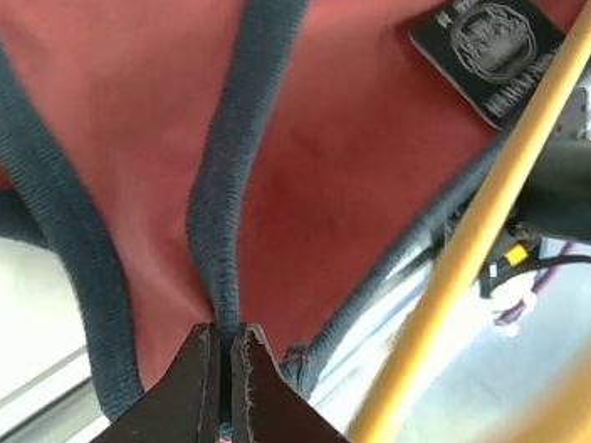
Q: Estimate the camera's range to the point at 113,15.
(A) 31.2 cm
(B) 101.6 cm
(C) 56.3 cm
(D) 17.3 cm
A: (D)
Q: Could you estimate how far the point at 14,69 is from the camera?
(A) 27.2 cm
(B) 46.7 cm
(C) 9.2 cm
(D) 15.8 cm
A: (D)
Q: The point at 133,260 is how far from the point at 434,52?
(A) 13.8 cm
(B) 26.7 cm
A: (A)
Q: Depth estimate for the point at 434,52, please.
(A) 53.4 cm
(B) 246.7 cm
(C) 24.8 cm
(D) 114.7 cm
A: (C)
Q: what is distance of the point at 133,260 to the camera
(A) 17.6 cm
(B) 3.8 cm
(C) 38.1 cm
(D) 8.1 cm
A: (A)
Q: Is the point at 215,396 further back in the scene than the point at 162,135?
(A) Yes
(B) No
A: (B)
